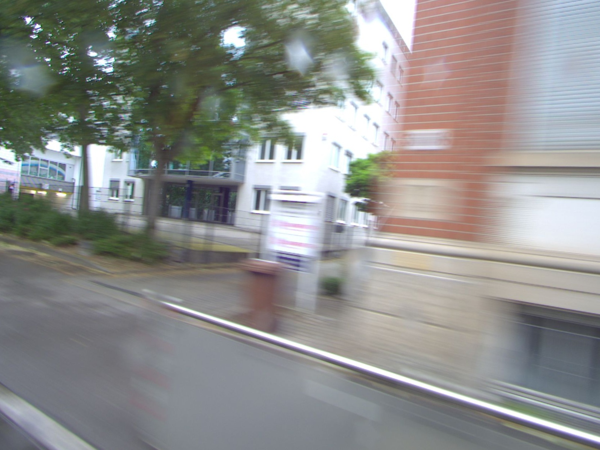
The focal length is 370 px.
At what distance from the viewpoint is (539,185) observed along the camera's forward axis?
3379 millimetres

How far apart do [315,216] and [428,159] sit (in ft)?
8.21

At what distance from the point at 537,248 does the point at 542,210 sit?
33 cm

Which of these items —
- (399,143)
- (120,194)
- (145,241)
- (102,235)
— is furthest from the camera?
(120,194)

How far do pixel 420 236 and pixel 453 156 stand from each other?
0.78 m

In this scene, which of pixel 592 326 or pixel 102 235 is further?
pixel 102 235

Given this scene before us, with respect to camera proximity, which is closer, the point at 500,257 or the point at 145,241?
the point at 500,257

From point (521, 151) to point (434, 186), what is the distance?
2.78 ft

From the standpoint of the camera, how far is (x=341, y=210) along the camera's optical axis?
85.9 feet

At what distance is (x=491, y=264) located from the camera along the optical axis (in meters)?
3.34

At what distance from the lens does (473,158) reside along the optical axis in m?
3.59

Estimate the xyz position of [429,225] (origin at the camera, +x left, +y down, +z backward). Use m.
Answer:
(-1.25, 0.00, -3.61)

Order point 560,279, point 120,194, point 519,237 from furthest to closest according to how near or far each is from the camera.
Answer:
point 120,194 > point 519,237 > point 560,279

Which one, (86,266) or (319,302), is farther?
(86,266)

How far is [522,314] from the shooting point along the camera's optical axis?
3.39 metres

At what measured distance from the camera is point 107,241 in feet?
27.6

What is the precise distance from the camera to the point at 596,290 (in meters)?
2.99

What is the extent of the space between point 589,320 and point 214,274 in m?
7.73

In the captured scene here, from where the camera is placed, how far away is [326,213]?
24.0m

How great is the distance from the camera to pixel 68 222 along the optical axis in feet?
33.2

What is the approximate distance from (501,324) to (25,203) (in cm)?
1407

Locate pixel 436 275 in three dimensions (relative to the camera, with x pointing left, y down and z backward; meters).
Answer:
(-1.27, 0.45, -3.47)

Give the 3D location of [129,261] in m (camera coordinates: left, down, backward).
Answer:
(3.87, 0.81, -8.29)
